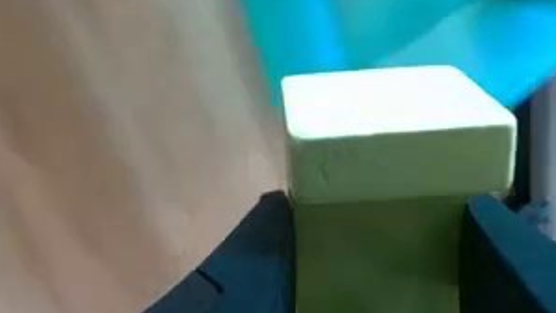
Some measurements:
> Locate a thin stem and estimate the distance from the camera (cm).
not in view
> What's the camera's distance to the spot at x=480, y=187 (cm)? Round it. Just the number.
9
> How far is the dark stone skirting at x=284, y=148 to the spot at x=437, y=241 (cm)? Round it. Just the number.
no dark stone skirting in this image
